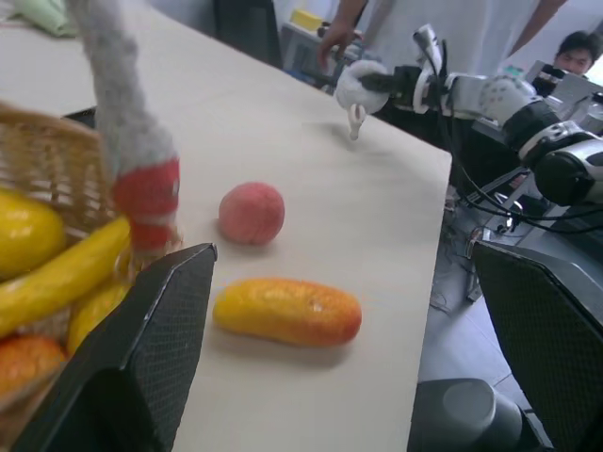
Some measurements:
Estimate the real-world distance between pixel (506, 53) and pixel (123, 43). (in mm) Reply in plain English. It comes to 1072 mm.
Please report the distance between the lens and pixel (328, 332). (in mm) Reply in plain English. Around 263 mm.
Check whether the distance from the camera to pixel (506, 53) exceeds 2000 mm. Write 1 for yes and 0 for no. 0
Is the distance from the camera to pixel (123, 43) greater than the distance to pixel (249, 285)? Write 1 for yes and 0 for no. 0
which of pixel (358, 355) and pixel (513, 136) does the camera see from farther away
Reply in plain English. The more distant is pixel (513, 136).
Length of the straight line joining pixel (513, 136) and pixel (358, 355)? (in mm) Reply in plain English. Best guess: 364 mm.
